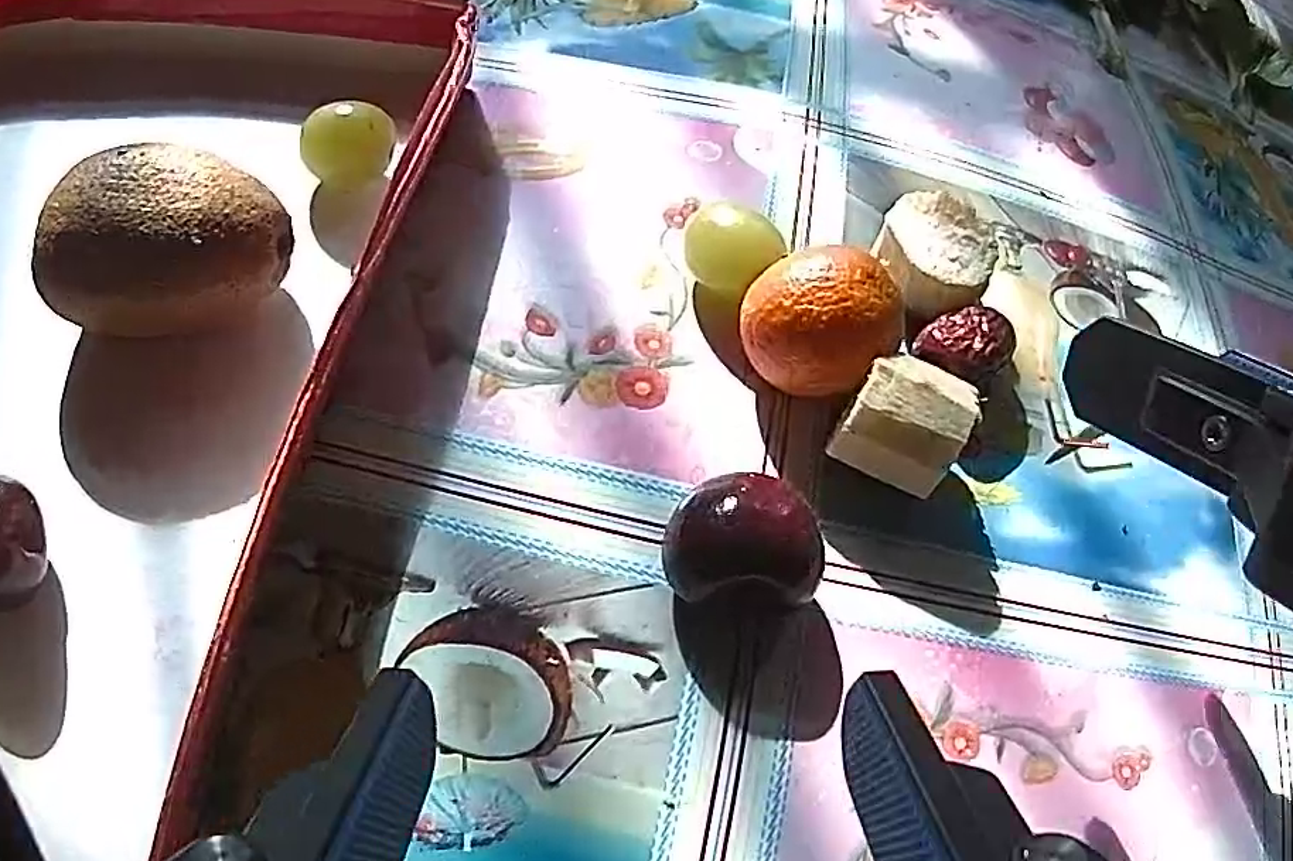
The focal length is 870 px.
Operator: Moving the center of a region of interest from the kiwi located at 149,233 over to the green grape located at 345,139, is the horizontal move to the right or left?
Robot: right
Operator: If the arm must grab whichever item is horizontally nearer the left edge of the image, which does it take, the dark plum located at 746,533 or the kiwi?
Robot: the kiwi
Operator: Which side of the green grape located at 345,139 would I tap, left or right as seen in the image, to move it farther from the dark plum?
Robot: right
